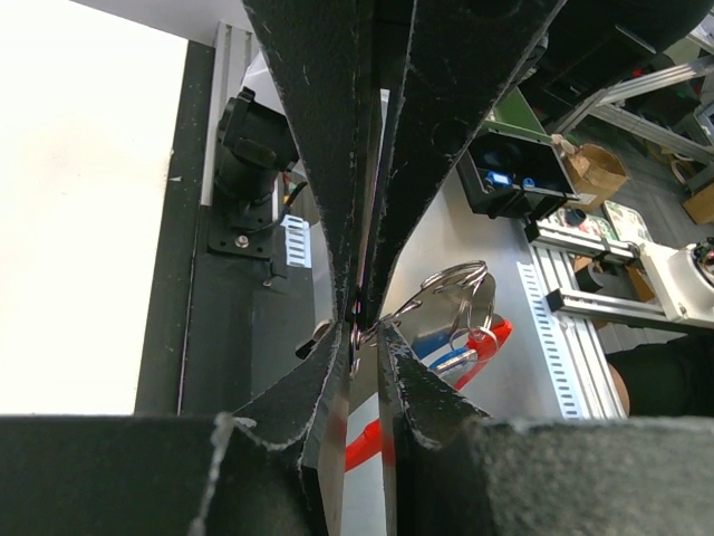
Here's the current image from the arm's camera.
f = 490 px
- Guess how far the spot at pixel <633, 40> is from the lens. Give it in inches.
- 57.2 inches
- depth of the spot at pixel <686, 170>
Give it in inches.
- 139.2 inches
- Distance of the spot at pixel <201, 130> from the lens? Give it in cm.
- 59.5 centimeters
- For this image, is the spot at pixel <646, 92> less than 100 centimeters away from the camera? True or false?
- False
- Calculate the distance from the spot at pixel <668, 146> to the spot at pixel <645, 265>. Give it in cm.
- 288.5 centimeters
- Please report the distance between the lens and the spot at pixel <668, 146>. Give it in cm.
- 313.5 centimeters
